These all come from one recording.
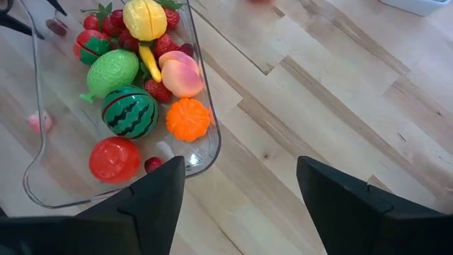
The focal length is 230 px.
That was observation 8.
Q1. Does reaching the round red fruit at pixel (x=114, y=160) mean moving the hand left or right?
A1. left

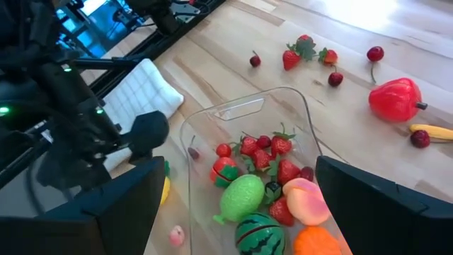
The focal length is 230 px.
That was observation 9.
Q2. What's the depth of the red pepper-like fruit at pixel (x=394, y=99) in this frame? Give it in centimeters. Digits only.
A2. 30.5

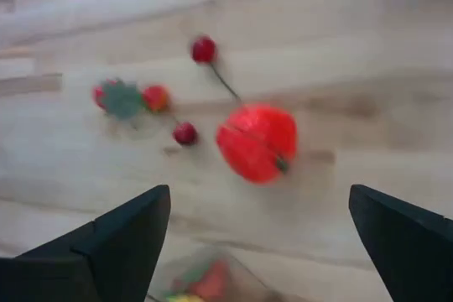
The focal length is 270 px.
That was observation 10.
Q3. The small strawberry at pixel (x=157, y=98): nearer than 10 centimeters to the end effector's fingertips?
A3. no

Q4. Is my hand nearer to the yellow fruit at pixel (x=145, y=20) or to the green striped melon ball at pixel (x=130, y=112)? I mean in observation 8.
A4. green striped melon ball

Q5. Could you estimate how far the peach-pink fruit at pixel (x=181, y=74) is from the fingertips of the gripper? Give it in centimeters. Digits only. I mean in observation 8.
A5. 18.8

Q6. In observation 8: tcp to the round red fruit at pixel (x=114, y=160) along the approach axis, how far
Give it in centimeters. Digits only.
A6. 12.6

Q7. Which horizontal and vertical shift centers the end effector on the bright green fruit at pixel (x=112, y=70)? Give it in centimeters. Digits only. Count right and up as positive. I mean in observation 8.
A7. (-14.3, +2.3)

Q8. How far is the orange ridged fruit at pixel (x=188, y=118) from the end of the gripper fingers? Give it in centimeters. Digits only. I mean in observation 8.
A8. 16.7

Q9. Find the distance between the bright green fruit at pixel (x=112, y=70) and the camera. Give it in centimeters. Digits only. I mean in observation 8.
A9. 26.7

